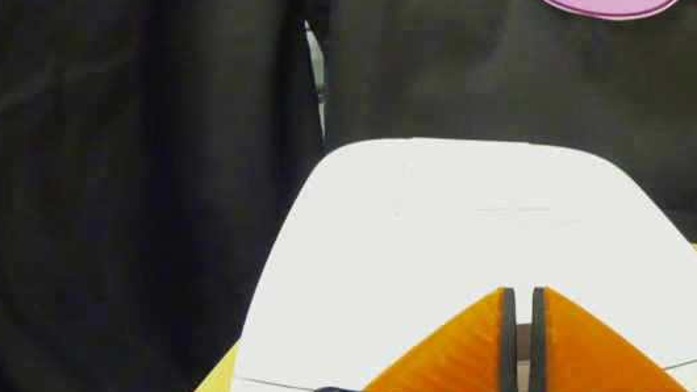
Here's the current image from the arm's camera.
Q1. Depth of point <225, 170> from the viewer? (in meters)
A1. 0.673m.

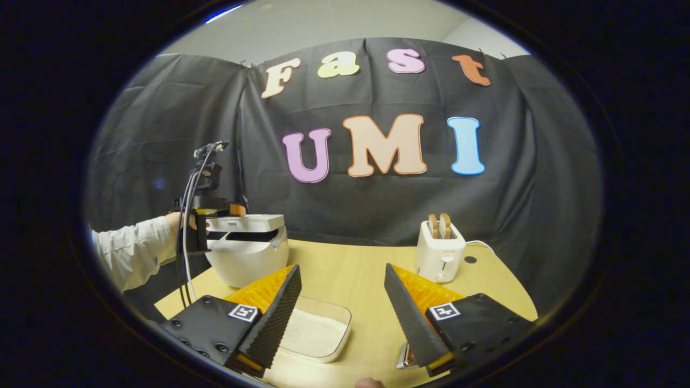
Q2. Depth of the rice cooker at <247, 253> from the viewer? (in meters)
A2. 0.354m.

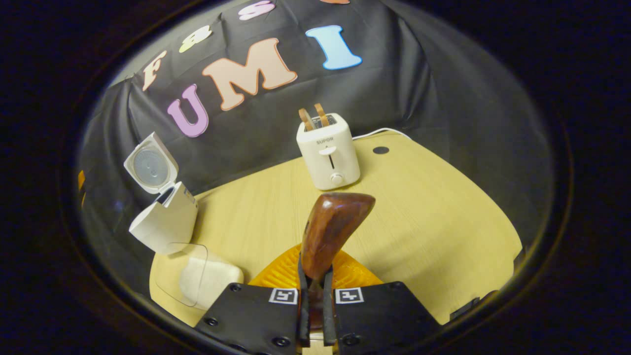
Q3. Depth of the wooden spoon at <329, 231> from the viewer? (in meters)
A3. 0.079m.

